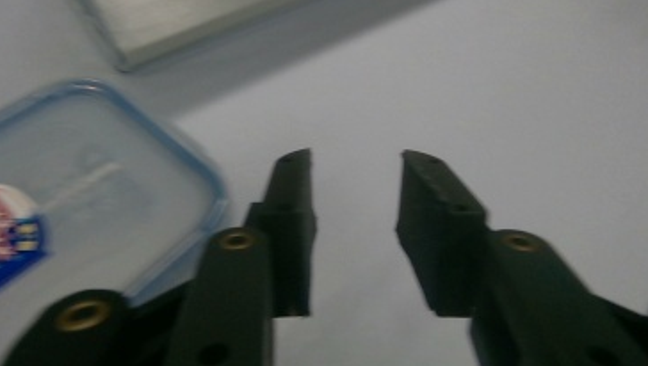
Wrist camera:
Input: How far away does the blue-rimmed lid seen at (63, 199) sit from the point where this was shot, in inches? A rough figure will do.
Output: 6
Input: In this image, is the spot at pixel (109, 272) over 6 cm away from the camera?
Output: yes
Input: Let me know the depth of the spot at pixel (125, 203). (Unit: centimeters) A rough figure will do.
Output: 16
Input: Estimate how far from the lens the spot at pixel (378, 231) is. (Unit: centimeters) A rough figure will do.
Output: 16
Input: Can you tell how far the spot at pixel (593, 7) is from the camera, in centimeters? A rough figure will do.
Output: 27
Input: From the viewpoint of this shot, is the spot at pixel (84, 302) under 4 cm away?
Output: no
